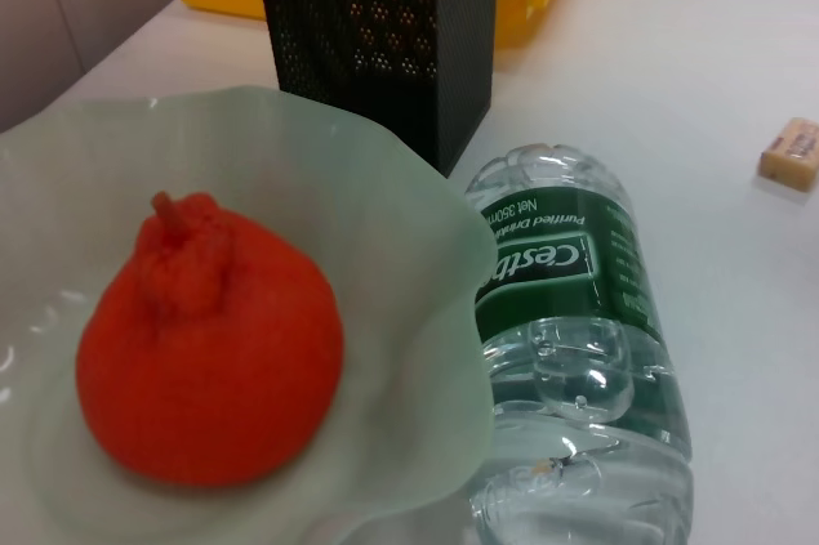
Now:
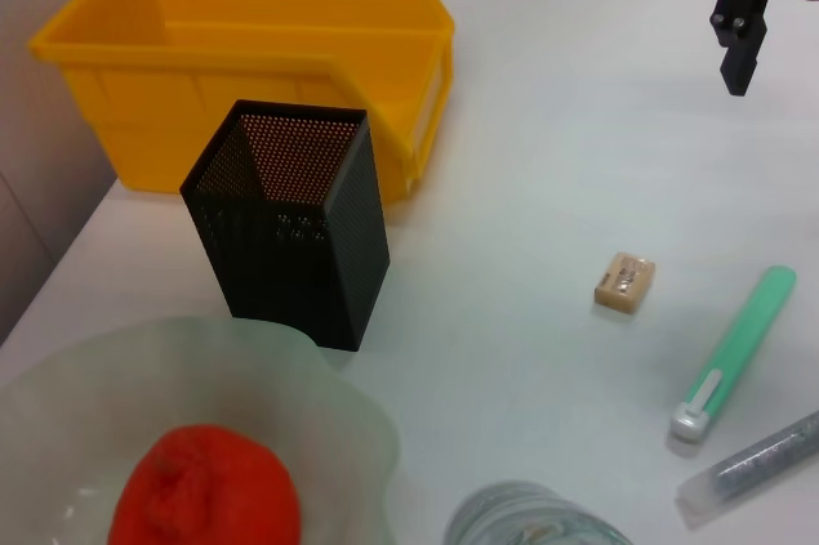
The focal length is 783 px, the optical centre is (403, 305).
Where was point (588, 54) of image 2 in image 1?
out of view
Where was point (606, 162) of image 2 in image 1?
[775, 34]
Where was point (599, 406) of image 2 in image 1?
[759, 288]
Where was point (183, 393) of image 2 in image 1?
[214, 193]
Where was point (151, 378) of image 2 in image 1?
[176, 166]
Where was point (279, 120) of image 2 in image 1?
out of view
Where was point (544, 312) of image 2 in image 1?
[688, 178]
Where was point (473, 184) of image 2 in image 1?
[604, 40]
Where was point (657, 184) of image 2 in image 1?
out of view
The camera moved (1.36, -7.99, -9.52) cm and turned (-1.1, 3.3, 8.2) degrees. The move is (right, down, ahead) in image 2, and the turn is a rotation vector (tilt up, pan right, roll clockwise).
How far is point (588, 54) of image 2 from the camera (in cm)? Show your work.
Match in image 1: out of view, so can't triangulate
Depth ≈ 59.2 cm
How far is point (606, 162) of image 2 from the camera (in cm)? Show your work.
Match in image 1: (775, 34)
Lens distortion: small
Without the rotation = (775, 34) rotated by (1.1, -3.3, -8.2) degrees = (681, -23)
Shift in y = -23 - 162 = -185 px
Pixels from centre = -23 - 305 = -328 px
Depth = (focal length · move down - pixels from centre · move ahead) / shift = (783 · (-7.99) - (-328) · (-9.52)) / (-185) = (-6256.17 - 3122.56) / (-185) = -9378.73 / (-185) = 50.7 cm
